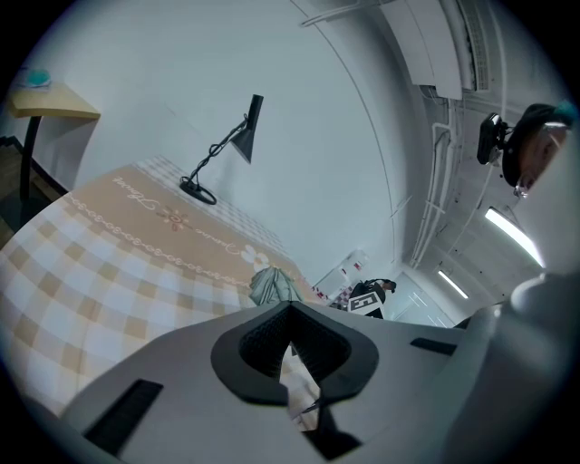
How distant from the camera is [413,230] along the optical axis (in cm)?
287.0

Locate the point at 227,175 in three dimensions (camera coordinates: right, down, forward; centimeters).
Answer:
(-40.4, -37.4, 80.5)

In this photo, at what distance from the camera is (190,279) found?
254mm

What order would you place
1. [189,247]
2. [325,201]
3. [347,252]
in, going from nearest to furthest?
[189,247] < [325,201] < [347,252]

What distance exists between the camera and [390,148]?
1.21m

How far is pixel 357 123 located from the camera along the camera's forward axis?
930mm

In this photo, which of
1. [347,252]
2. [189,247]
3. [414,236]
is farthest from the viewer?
[414,236]

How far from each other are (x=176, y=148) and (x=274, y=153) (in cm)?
61.9

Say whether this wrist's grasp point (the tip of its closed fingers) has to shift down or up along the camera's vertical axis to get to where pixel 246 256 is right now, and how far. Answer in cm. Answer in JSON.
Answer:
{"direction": "down", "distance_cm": 3.8}

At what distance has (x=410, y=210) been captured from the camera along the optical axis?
2.18 meters

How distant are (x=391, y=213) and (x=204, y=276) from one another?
2.49 metres

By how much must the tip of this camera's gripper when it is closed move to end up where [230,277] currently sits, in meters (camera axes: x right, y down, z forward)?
(-0.175, 0.074, 0.252)

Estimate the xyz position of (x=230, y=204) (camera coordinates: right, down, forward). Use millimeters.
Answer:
(-388, -189, 854)

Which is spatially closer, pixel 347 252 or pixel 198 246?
pixel 198 246

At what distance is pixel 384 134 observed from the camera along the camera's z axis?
3.550ft

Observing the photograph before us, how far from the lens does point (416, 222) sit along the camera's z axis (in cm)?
267.3

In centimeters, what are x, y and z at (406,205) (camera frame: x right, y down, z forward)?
(211.1, -50.1, 200.7)

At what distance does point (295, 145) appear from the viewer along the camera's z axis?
874mm

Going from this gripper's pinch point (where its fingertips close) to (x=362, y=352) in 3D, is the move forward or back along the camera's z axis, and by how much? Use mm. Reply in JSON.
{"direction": "back", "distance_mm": 67}

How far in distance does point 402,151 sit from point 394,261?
10.607ft

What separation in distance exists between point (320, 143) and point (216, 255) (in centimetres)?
103.8

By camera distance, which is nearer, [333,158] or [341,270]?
[333,158]

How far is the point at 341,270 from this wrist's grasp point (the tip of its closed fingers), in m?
2.08

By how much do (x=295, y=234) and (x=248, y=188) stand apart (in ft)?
2.06

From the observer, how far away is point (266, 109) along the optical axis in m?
0.68

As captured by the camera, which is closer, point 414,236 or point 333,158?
point 333,158

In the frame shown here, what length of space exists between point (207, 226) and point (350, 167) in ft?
4.14
